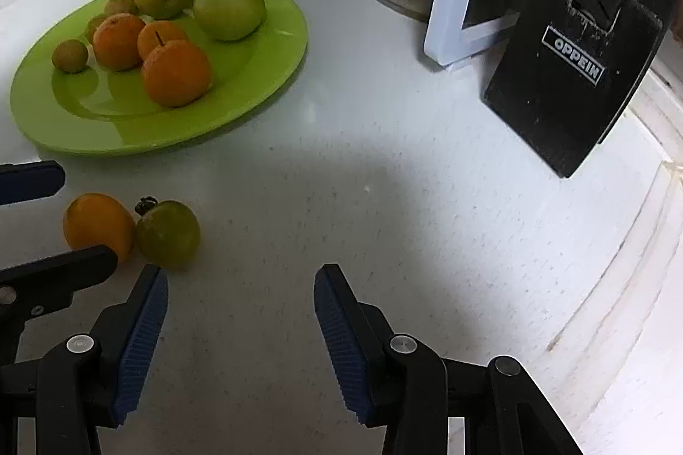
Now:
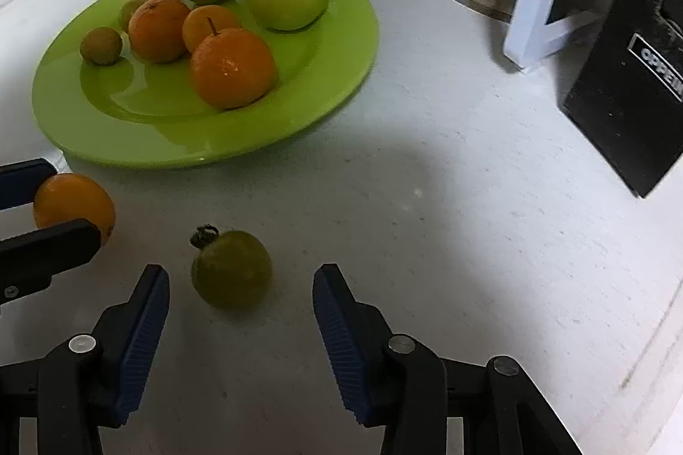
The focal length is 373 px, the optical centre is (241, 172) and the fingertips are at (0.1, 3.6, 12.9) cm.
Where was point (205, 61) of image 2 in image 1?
[152, 68]
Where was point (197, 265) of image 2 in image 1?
[139, 228]
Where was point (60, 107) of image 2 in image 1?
[34, 109]
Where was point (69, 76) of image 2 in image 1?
[42, 83]
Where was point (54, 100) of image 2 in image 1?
[29, 103]
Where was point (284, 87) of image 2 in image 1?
[221, 88]
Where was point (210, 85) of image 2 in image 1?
[156, 88]
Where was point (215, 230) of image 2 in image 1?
[154, 201]
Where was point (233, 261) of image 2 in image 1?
[168, 225]
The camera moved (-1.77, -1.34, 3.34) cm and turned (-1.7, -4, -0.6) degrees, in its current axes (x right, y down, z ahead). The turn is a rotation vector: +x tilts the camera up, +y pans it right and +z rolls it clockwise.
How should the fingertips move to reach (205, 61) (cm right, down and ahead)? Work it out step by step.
Same point in image 1: (152, 68)
Lens distortion: too large to triangulate
Estimated depth ≈ 16.6 cm
Right of the camera ≈ -1.6 cm
Down from the camera ≈ -5.1 cm
Offset = (right, down, depth) - fingertips = (-1.6, -5.1, 16.6) - (0.1, 3.6, 12.9) = (-1.7, -8.7, 3.7) cm
Is that point where the fingertips would close? no
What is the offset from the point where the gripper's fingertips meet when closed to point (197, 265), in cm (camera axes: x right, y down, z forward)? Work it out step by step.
Same point in image 1: (139, 228)
Lens distortion: small
With the camera's turn undone = (139, 228) rotated by (1.7, 4, 0.6) degrees = (166, 215)
Shift in y = 215 - 265 = -50 px
Pixels from centre = 215 - 172 = 43 px
Depth = (focal length × move down - pixels from centre × move ahead) / shift = (373 × (-1.34) - 43 × 3.34) / (-50) = (-499.82 - 143.62) / (-50) = -643.44 / (-50) = 12.9 cm
Right of the camera = (x - centre x) × depth / focal length = (197 - 241) × 12.9 / 373 = -1.5 cm
Down from the camera = (y - centre y) × depth / focal length = (265 - 172) × 12.9 / 373 = 3.2 cm
Offset = (right, down, depth) - fingertips = (-1.5, 3.2, 12.9) - (0.1, 3.6, 12.9) = (-1.6, -0.4, 0.0) cm
Is that point where the fingertips would close? yes
